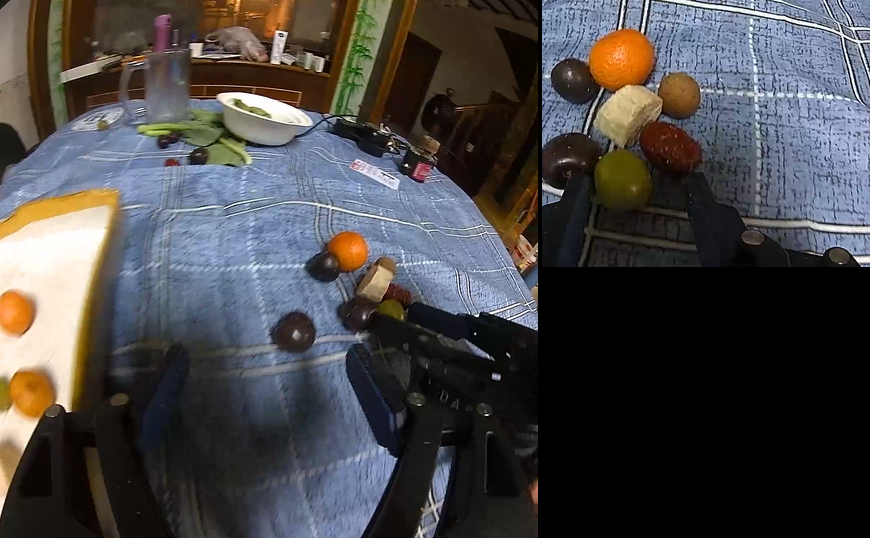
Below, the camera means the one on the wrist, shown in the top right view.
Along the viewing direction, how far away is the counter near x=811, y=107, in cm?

Its depth is about 15.8 centimetres.

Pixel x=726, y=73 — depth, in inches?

Approximately 6.6 inches.

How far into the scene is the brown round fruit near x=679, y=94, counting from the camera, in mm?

138 millimetres, roughly.

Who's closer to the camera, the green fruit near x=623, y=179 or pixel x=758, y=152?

The green fruit near x=623, y=179 is in front.

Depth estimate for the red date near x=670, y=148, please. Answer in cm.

Roughly 12.7 centimetres.

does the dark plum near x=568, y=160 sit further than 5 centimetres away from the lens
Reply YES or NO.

YES

